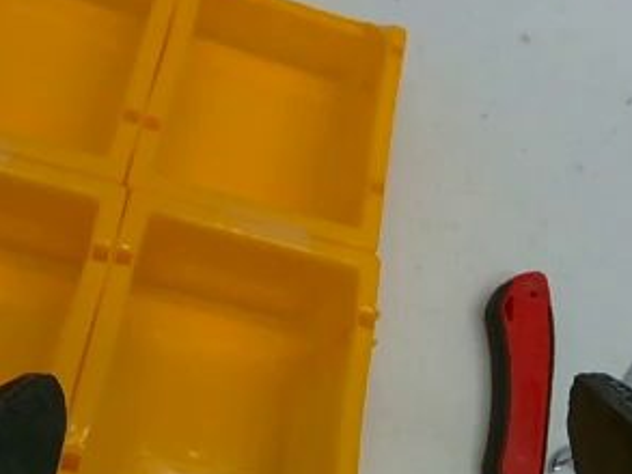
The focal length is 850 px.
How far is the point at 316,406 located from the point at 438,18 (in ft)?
1.008

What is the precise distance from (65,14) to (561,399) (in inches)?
14.09

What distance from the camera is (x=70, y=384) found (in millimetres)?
326

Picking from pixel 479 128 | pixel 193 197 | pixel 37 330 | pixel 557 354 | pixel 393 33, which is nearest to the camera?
pixel 193 197

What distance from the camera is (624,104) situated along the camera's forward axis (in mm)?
601

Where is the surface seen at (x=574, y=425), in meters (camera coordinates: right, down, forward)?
(0.045, 0.033, 0.144)

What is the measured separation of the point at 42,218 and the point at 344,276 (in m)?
0.137

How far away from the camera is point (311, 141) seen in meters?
0.499

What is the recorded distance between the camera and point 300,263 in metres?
0.386

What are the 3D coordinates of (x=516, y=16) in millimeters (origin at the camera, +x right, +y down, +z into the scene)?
(143, -156, 605)

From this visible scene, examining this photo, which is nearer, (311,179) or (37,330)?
(37,330)

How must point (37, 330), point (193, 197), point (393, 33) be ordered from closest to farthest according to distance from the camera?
point (193, 197) < point (37, 330) < point (393, 33)

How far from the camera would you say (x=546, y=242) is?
20.68 inches

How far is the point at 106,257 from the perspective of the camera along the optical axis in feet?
1.161

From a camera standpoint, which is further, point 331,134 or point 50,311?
point 331,134

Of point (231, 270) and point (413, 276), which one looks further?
point (413, 276)

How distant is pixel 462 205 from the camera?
1.699 ft

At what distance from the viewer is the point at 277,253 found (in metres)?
0.381

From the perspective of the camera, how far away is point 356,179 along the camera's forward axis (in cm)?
42.5

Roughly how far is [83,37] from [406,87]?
0.651 feet

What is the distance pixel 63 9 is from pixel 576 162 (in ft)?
1.095

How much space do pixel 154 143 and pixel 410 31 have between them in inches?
9.79

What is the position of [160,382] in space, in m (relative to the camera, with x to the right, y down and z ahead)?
(-0.076, 0.071, 0.411)
